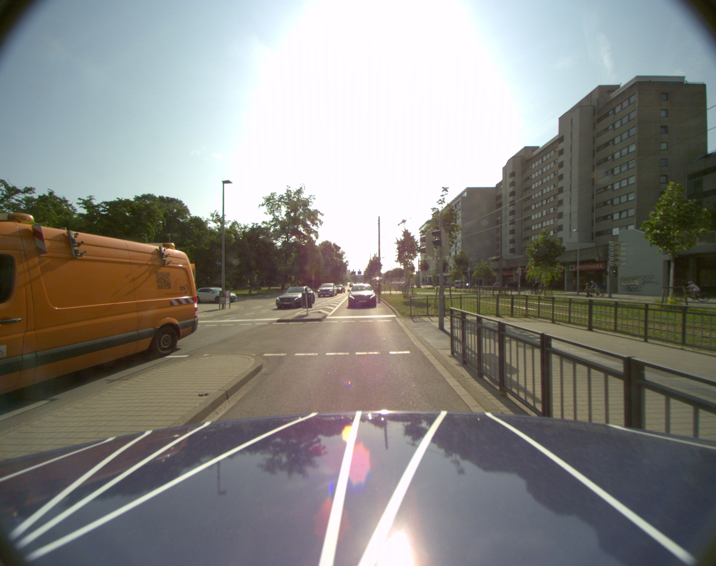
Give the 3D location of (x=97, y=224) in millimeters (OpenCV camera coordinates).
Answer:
(-18485, -4301, 17742)

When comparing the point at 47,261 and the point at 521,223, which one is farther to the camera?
the point at 521,223

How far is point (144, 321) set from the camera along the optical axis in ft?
17.1

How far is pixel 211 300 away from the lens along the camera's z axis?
2456 cm

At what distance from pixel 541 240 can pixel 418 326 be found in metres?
19.4

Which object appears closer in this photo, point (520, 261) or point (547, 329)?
point (547, 329)

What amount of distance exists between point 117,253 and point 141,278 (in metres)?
0.63

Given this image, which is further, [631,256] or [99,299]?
[631,256]

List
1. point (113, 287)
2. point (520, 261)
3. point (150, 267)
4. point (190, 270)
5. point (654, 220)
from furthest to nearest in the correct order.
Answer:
point (520, 261), point (654, 220), point (190, 270), point (150, 267), point (113, 287)

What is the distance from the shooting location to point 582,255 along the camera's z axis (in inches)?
1507

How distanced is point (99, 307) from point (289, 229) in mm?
47064

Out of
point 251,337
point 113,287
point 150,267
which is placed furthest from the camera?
point 251,337

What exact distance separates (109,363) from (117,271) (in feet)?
5.52

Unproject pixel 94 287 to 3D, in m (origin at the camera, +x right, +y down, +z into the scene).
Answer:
(-4.55, 0.03, 4.32)

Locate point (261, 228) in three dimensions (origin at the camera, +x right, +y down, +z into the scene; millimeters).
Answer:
(-17727, -10278, 45588)

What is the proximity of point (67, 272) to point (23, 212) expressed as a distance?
36.3 m

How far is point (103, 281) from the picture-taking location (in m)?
4.47

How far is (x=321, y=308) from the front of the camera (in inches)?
657

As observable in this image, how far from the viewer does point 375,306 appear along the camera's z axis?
16.8 m

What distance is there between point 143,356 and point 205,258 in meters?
33.9

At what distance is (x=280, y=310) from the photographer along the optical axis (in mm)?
16346

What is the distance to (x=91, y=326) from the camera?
13.8 ft

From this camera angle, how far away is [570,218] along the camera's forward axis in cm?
5307
